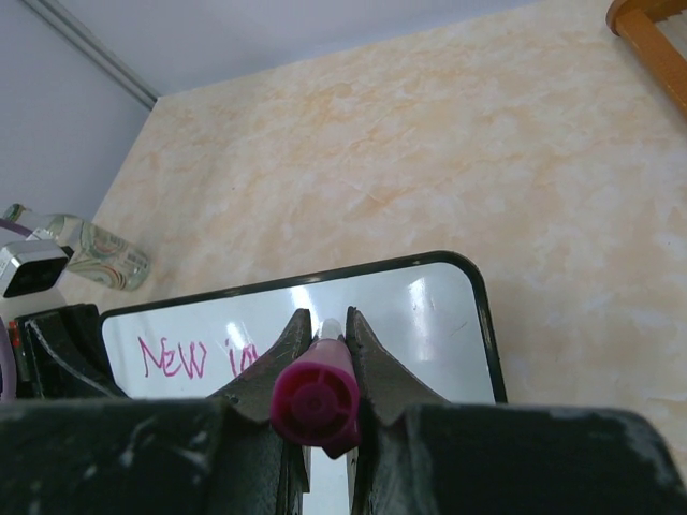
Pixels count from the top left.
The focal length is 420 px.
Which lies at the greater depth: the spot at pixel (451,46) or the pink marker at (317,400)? Of the two, the spot at pixel (451,46) and the pink marker at (317,400), the farther is the spot at pixel (451,46).
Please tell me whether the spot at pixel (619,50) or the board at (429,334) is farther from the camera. Of the spot at pixel (619,50) and the board at (429,334), the camera is farther from the spot at pixel (619,50).
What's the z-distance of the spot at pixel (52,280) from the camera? The spot at pixel (52,280) has a depth from the camera of 14.0 inches.
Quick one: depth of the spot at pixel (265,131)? The spot at pixel (265,131) appears at a camera distance of 23.2 inches.
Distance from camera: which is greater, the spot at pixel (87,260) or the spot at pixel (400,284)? Ranking the spot at pixel (87,260) and the spot at pixel (400,284) by depth, the farther comes out as the spot at pixel (87,260).
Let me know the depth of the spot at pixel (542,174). The photo places the spot at pixel (542,174) at a depth of 14.1 inches.
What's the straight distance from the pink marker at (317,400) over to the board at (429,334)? The Euclidean distance from the pink marker at (317,400) to the board at (429,334) measures 6.1 inches.
